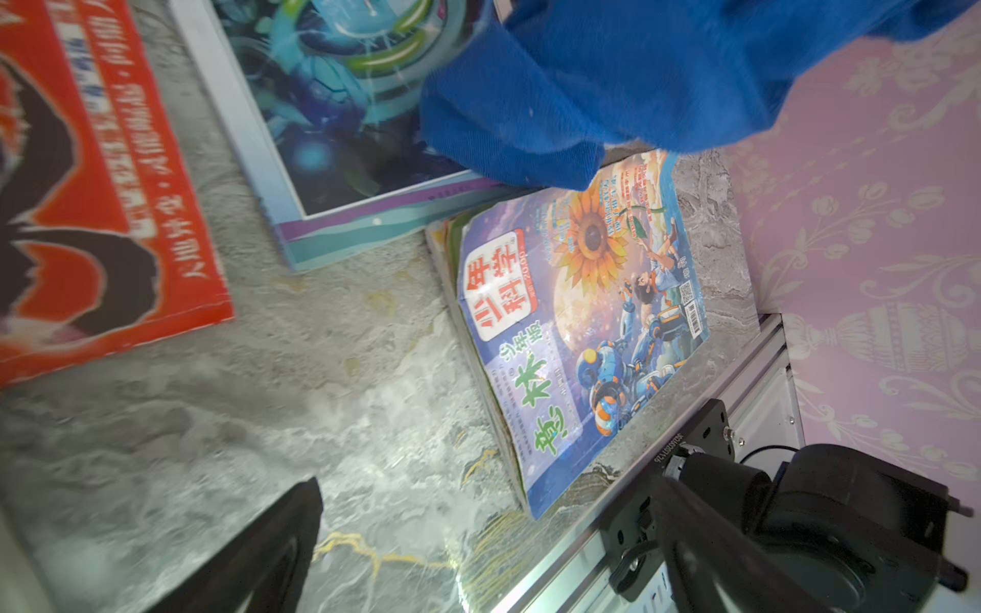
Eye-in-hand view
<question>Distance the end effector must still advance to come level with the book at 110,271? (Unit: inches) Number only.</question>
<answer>1.9</answer>
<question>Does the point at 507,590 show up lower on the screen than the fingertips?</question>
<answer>yes</answer>
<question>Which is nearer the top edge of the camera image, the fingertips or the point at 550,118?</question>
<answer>the point at 550,118</answer>
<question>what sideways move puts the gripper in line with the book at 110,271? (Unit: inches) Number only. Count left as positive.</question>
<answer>5.2</answer>
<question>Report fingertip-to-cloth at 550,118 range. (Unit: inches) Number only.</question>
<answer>5.1</answer>
